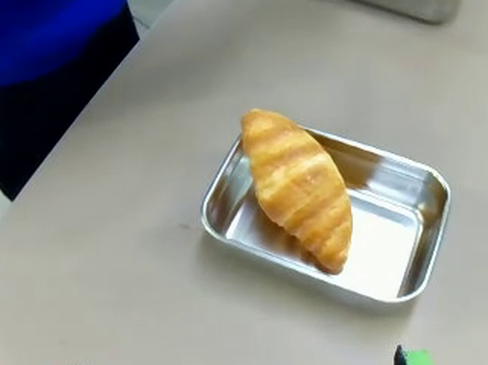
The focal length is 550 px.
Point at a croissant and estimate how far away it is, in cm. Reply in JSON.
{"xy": [301, 195], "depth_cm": 42.3}
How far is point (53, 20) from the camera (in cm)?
51.8
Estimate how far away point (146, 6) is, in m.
2.005
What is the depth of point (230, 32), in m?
0.613
